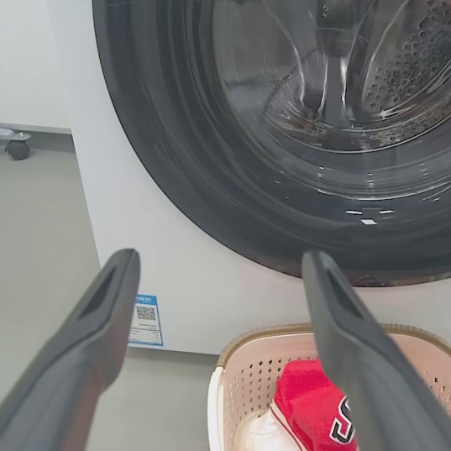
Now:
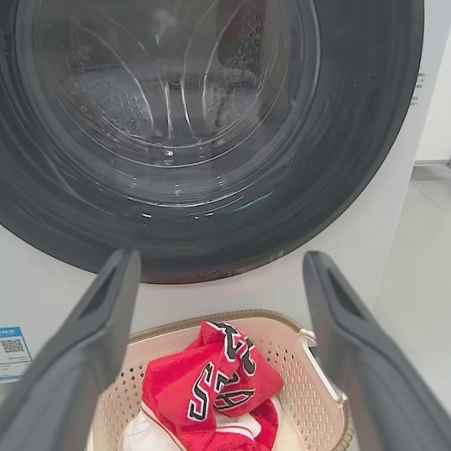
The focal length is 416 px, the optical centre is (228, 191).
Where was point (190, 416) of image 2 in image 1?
[332, 435]
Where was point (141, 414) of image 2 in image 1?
[269, 414]
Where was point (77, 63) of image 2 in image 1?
[261, 25]
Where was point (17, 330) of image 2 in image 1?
[153, 299]
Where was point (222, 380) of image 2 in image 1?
hidden
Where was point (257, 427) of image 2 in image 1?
out of view
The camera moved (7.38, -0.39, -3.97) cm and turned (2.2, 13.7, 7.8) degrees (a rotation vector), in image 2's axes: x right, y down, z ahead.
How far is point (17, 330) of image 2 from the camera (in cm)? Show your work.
Same point in image 1: (153, 299)
Lens distortion: small
With the camera's turn undone = (153, 299) rotated by (-2.2, -13.7, -7.8) degrees = (61, 342)
Shift in x = 61 - 17 = 44 px
Pixels from centre = 61 - 228 = -167 px
Depth = (focal length × move right - pixels from centre × move ahead) / shift = (416 × 7.38 - (-167) × (-3.97)) / 44 = (3070.08 - 662.99) / 44 = 2407.09 / 44 = 54.7 cm
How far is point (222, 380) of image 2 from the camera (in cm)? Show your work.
Same point in image 1: hidden, so can't triangulate
Depth by eye ≈ 42.1 cm
